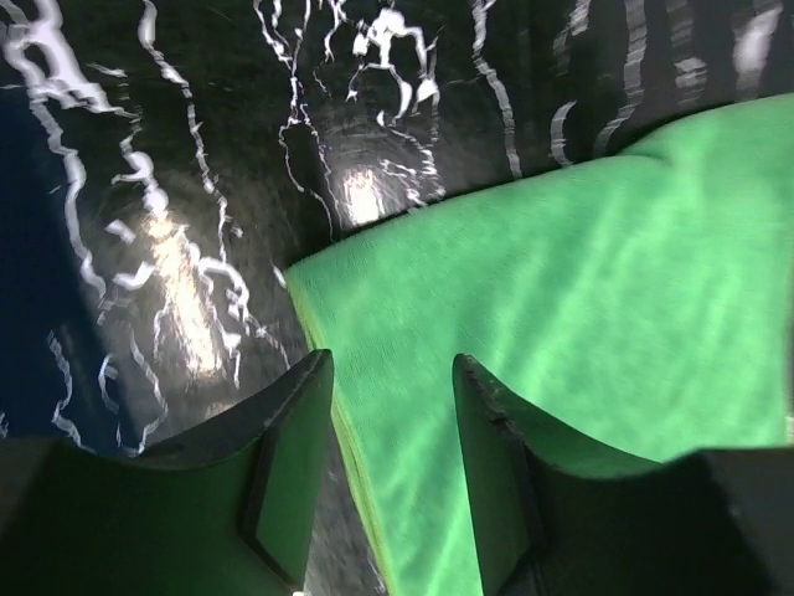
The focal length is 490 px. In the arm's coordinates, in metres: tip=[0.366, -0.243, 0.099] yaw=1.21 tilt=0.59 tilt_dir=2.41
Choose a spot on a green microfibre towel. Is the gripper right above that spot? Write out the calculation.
Green microfibre towel: at (618, 286)
Going straight down, the gripper lands at: (354, 293)
Error right in the image: about 0.147 m
Error up in the image: about -0.008 m
Image right, in the arm's axes = (cos(yaw), sin(yaw)) = (cos(1.21), sin(1.21)) = (0.353, 0.936)
Image up, in the arm's axes = (-sin(yaw), cos(yaw)) = (-0.936, 0.353)
Move = error right * image right + error up * image up = 0.147 * (0.353, 0.936) + (-0.008) * (-0.936, 0.353) = (0.059, 0.135) m
New position = tip + move = (0.366, -0.243) + (0.059, 0.135) = (0.425, -0.108) m
Length of the move = sqrt(0.059^2 + 0.135^2) = 0.147 m
Lined up (within 0.02 m)? 0.147 >= 0.02, so no
